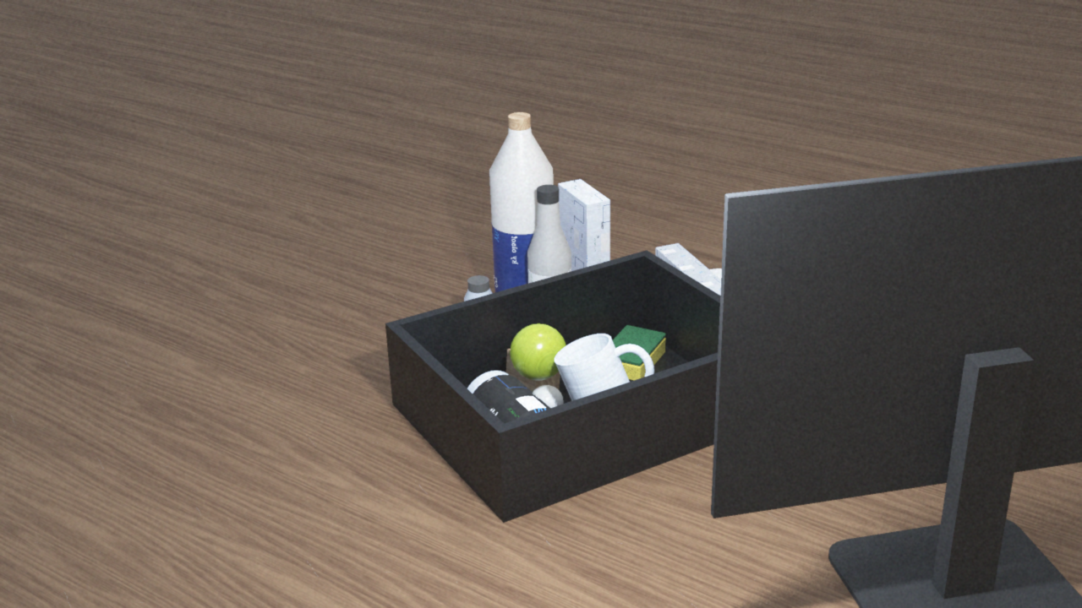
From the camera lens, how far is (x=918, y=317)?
115.7 centimetres

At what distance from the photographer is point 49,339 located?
1.849 m

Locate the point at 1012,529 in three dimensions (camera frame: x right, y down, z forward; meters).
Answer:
(0.512, 0.245, 1.385)

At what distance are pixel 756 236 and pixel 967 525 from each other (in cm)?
39.7

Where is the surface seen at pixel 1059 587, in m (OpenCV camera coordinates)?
(0.528, 0.289, 1.298)

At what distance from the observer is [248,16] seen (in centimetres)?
347.8

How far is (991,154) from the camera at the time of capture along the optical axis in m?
2.416

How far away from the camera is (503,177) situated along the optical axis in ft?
5.676

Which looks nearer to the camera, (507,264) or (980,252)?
(980,252)

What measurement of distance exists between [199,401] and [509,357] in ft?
1.359

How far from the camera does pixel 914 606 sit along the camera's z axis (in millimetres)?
1278

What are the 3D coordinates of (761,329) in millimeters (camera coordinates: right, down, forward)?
(195, 23, 1127)

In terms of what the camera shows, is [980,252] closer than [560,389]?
Yes

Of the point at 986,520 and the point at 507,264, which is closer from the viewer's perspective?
the point at 986,520

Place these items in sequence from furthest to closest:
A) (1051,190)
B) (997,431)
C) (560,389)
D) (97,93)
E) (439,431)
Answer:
(97,93)
(560,389)
(439,431)
(997,431)
(1051,190)

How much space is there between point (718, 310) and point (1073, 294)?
1.752ft

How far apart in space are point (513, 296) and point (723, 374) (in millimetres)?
581

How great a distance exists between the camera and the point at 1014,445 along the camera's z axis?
1.215 m

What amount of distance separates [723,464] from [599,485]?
32.6cm

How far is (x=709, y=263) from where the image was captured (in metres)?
2.022

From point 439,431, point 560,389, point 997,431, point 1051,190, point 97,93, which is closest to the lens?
point 1051,190

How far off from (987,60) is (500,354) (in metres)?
1.768

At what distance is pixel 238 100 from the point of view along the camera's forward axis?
2819 mm
